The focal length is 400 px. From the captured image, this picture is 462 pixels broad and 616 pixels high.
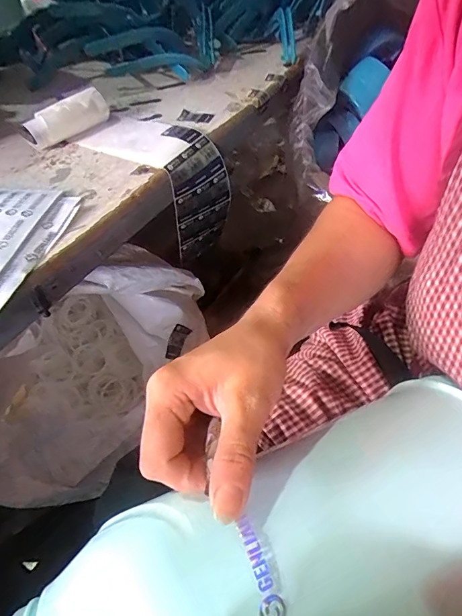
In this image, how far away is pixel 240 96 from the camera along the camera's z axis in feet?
2.234

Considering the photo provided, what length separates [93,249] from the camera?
17.96 inches

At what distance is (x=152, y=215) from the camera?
1.749ft

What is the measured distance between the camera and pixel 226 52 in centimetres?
79.2

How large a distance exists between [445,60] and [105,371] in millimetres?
650

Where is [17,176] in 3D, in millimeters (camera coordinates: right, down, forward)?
(-283, -173, 522)

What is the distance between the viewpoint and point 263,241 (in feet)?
4.653

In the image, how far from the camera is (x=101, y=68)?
2.297ft

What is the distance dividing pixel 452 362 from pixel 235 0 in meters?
0.871

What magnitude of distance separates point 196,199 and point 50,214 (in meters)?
0.218

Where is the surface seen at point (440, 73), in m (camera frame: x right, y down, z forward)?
(0.128, -0.144, 0.242)

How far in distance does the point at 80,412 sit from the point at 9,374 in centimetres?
19.4

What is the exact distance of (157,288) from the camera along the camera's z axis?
0.647 metres

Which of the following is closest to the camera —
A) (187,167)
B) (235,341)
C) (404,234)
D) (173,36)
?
(235,341)

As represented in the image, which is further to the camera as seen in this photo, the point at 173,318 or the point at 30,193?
the point at 173,318

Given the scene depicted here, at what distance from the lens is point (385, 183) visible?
12.33 inches

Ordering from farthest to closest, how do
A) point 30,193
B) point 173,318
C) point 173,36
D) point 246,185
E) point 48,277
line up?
point 246,185, point 173,36, point 173,318, point 30,193, point 48,277

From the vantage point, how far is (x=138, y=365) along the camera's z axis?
728 mm

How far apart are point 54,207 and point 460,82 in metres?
0.419

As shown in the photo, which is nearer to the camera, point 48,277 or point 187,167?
point 48,277

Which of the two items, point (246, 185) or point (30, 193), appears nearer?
point (30, 193)

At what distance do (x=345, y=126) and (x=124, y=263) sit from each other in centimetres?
54.2

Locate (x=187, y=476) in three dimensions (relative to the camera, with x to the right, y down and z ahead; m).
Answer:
(-0.023, 0.088, 0.207)
